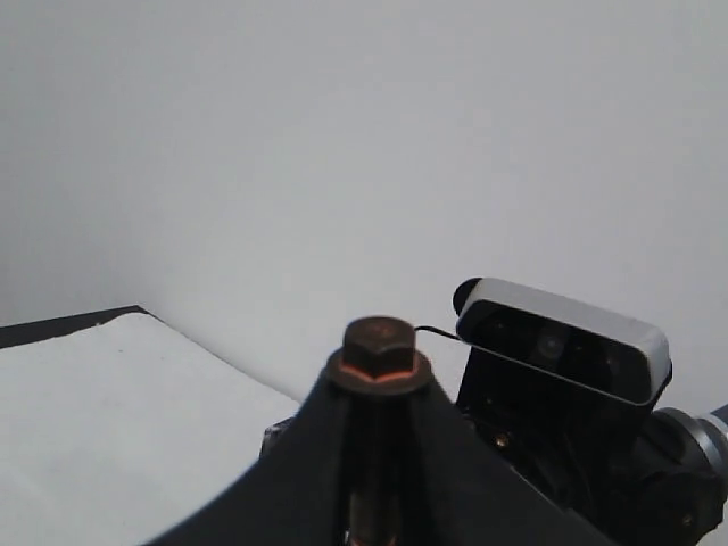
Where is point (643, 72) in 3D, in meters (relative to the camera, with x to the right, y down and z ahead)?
(0.253, -0.161, 0.516)

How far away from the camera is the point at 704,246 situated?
1.726 feet

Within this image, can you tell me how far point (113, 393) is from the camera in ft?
1.968

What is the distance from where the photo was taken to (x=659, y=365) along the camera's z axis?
20.2 cm

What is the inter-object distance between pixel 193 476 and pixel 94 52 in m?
0.545

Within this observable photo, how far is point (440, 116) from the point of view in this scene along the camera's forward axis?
59.0 cm

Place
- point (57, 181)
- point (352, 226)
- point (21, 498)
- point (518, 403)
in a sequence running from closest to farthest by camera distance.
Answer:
point (518, 403) → point (21, 498) → point (352, 226) → point (57, 181)

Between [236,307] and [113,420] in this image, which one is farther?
[236,307]

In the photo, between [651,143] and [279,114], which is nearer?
[651,143]

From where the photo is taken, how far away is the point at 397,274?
2.112 feet

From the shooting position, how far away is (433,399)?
0.321 feet

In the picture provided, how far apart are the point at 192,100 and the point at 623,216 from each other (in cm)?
51.2

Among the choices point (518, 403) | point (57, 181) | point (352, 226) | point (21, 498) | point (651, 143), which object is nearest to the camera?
point (518, 403)

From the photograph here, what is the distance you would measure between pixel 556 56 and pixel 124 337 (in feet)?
1.977

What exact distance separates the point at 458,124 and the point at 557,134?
0.098 metres

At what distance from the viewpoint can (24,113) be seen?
79.5 centimetres

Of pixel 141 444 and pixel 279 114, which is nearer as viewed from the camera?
pixel 141 444

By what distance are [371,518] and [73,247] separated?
81.7cm

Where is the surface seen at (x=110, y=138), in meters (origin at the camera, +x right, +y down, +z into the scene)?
(-0.338, -0.147, 0.754)

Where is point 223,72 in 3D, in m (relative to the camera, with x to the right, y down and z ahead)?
(-0.170, -0.212, 0.677)

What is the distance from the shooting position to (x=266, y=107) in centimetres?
66.5

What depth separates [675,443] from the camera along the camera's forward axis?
0.967ft

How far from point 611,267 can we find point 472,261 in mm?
136
